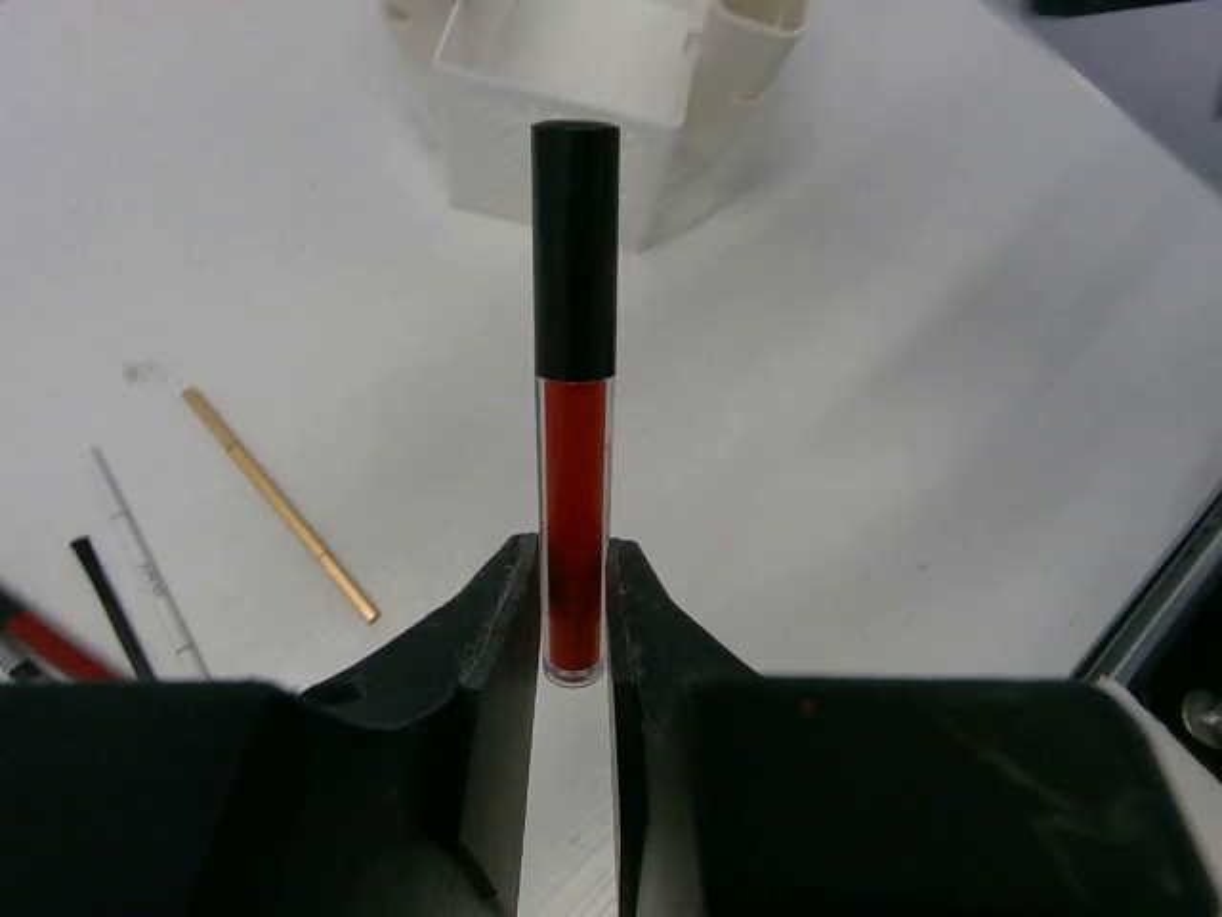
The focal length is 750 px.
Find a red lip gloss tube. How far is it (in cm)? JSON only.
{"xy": [575, 153], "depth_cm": 10.5}
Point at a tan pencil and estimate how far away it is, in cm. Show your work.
Location: (193, 396)
Edges: (187, 390), (374, 619)
Size in the image = sqrt((374 - 187)**2 + (619 - 390)**2) = 296 px
Actual size ~ 15.1 cm
Distance from the camera = focal length * actual size / size in the image = 750 * 15.1 / 296 = 38.3 cm
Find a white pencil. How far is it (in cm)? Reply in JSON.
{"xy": [121, 514], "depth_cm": 35.2}
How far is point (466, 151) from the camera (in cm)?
38.9
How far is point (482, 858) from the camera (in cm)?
7.7
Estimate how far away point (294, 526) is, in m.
0.359
